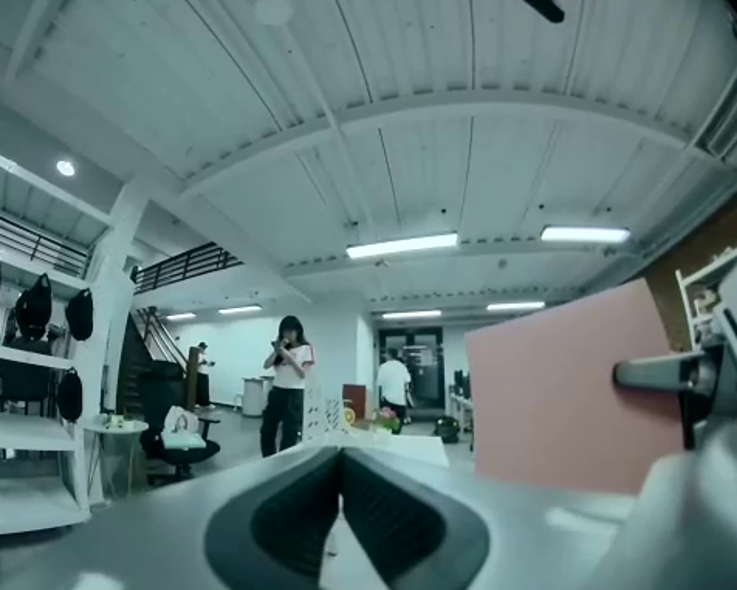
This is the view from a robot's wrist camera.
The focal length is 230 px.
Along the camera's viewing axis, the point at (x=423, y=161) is 2.0 meters out.
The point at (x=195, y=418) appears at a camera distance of 1.6 meters.
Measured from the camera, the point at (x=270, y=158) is 1.7 meters away.
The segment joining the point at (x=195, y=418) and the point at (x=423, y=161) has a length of 3.1 meters.
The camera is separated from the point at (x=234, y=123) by 1.5 meters.
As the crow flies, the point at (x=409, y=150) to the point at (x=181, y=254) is 5.8 meters.
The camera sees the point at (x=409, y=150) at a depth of 1.9 meters.
